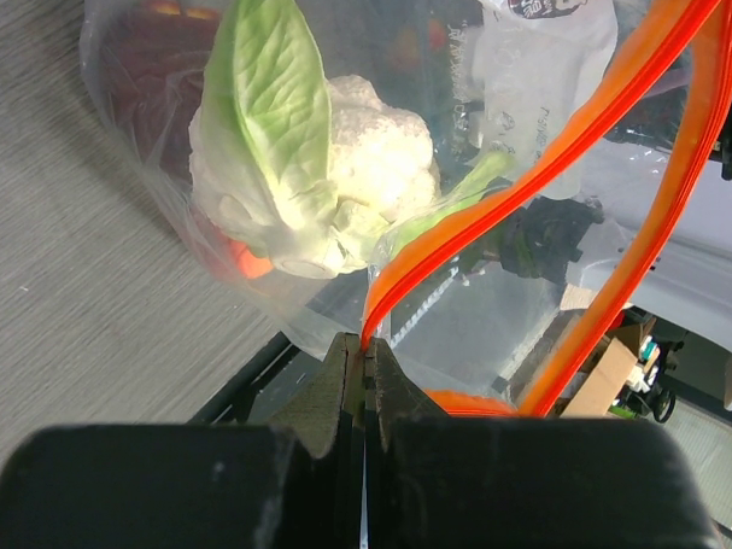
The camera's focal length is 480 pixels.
depth to the cabbage at 305,170: 169 millimetres.
camera depth of the spot at pixel 240,545: 29 millimetres.
farther object (the spot at pixel 167,305 | the spot at pixel 731,238): The spot at pixel 731,238.
camera range to the spot at pixel 271,142: 163 millimetres.
depth reading for the spot at pixel 247,466: 32 millimetres.
distance from camera to the spot at pixel 634,340: 1371 millimetres.
estimated depth of the spot at pixel 117,305: 305 millimetres.
